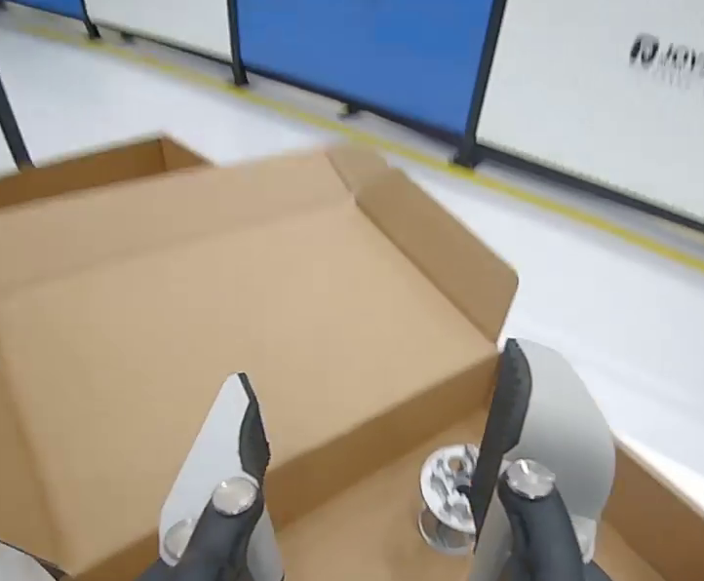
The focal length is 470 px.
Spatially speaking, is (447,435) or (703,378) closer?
(447,435)

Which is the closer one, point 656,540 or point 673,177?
point 656,540

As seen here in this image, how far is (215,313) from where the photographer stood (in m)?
0.319

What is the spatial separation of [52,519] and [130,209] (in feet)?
0.736

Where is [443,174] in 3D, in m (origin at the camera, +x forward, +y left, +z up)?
(1.903, -0.357, 0.458)

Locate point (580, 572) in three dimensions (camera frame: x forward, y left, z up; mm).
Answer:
(64, -34, -43)

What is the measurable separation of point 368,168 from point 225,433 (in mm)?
361

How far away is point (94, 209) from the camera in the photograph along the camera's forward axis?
0.360 m

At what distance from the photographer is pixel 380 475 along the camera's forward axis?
314 mm

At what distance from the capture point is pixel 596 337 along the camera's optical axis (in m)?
1.231

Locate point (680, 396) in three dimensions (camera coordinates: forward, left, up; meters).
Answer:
(1.082, -0.827, -0.265)

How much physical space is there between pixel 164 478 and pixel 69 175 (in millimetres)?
471

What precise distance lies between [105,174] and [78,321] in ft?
1.185

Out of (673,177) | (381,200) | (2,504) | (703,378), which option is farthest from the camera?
(673,177)

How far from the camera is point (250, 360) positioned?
0.297m

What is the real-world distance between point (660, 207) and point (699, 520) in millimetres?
1799

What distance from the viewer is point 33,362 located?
0.284 meters

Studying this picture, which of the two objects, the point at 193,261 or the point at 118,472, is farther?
the point at 193,261

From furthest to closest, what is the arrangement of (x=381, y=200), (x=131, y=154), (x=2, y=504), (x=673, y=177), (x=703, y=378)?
(x=673, y=177)
(x=703, y=378)
(x=131, y=154)
(x=381, y=200)
(x=2, y=504)

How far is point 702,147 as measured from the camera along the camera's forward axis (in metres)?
1.511

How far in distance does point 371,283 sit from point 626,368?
1.081 meters

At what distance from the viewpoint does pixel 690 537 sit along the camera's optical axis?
24.0 centimetres

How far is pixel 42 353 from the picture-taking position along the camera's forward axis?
0.288m
